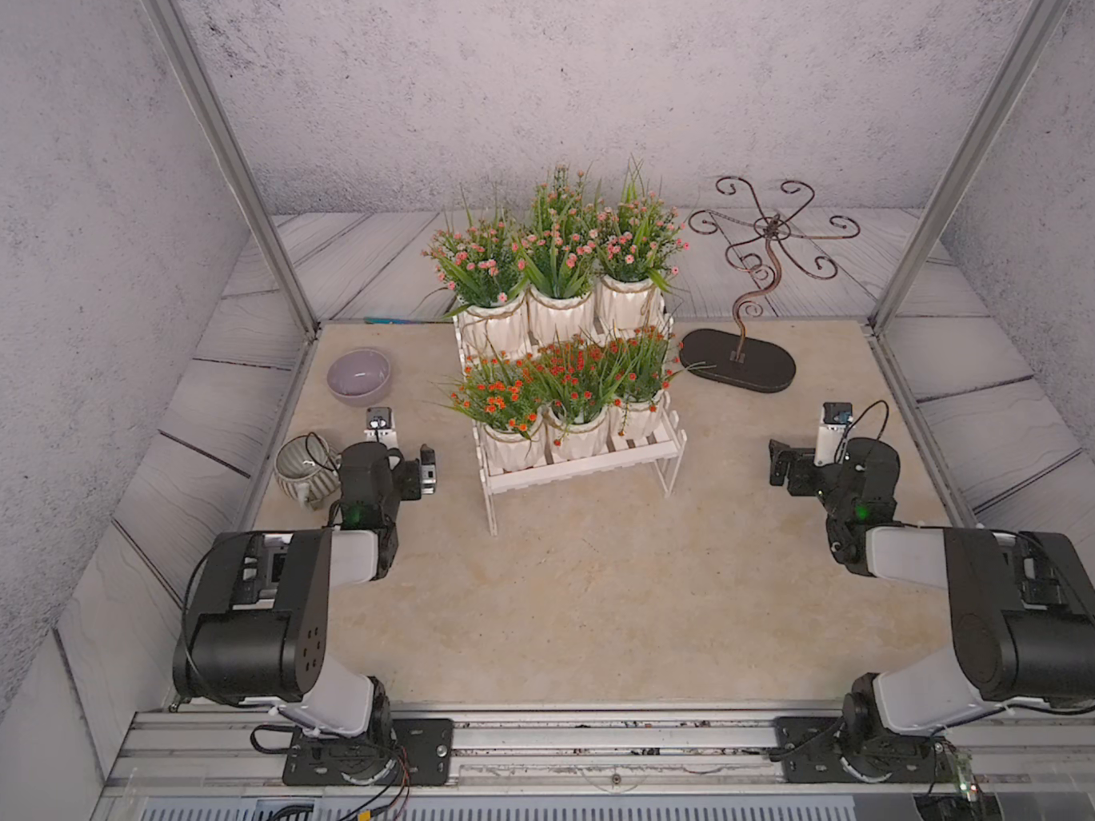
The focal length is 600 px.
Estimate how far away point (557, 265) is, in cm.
71.7
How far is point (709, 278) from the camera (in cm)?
120.0
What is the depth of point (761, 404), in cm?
110.4
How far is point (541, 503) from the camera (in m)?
0.973
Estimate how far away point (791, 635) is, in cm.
84.4
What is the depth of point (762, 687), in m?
0.800
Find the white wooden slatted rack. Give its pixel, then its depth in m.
(660, 452), 0.880 m
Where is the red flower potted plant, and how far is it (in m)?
(637, 404), 0.832 m
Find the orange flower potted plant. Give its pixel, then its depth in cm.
(503, 394), 75.8 cm
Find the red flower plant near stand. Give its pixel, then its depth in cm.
(573, 380), 76.6 cm
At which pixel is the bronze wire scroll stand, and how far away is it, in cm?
(722, 358), 114.1 cm
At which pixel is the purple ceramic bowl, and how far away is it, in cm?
(358, 378), 111.6 cm
